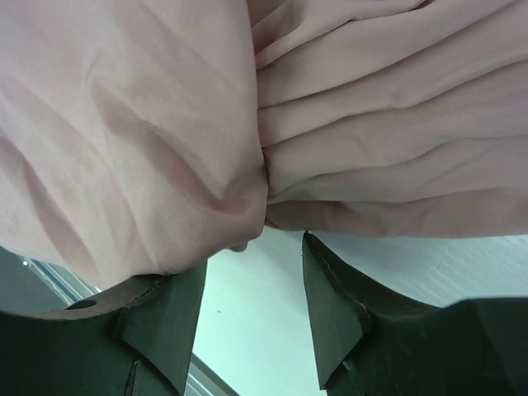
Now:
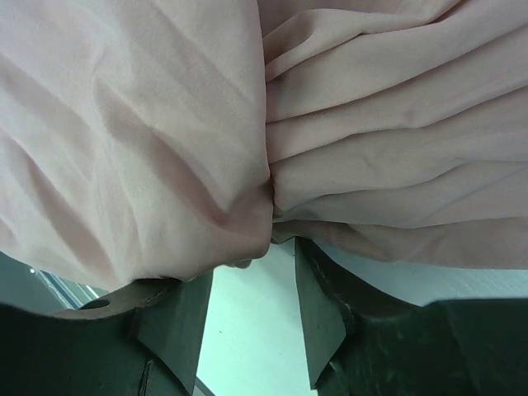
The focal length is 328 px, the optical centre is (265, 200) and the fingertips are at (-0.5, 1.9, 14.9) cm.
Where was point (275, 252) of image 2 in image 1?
[270, 232]
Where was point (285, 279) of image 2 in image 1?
[282, 259]
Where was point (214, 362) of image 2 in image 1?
[213, 341]
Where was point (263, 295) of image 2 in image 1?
[261, 275]
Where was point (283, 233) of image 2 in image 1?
[278, 214]
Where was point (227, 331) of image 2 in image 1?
[225, 310]
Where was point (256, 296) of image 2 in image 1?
[253, 277]
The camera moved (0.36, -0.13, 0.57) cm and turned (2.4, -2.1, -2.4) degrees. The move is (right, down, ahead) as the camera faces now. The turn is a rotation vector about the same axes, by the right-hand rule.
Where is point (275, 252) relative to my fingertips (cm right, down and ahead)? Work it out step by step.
In image 1: (270, 232)
Lens distortion: small
Corrected for the turn = (270, 232) rotated by (-2.4, 2.1, 2.4) degrees = (280, 246)
Disparity in y = 246 - 252 = -6 px, too small to triangulate
Depth ~ 15.7 cm
Right of the camera = (x - centre x) * depth / focal length = (275 - 265) * 15.7 / 328 = 0.5 cm
Down from the camera = (y - centre y) * depth / focal length = (252 - 200) * 15.7 / 328 = 2.5 cm
Offset = (right, down, depth) - fingertips = (0.5, 2.5, 15.7) - (-0.5, 1.9, 14.9) = (1.0, 0.6, 0.8) cm
Is that point where the fingertips would close? yes
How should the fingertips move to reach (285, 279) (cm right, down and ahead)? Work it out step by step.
In image 1: (282, 259)
Lens distortion: small
Corrected for the turn = (282, 259) rotated by (-2.4, 2.1, 2.4) degrees = (291, 274)
Disparity in x = 291 - 285 = 6 px, too small to triangulate
Depth ~ 16.0 cm
Right of the camera = (x - centre x) * depth / focal length = (285 - 265) * 16.0 / 328 = 1.0 cm
Down from the camera = (y - centre y) * depth / focal length = (279 - 200) * 16.0 / 328 = 3.9 cm
Offset = (right, down, depth) - fingertips = (1.0, 3.9, 16.0) - (-0.5, 1.9, 14.9) = (1.5, 2.0, 1.1) cm
Is that point where the fingertips would close? no
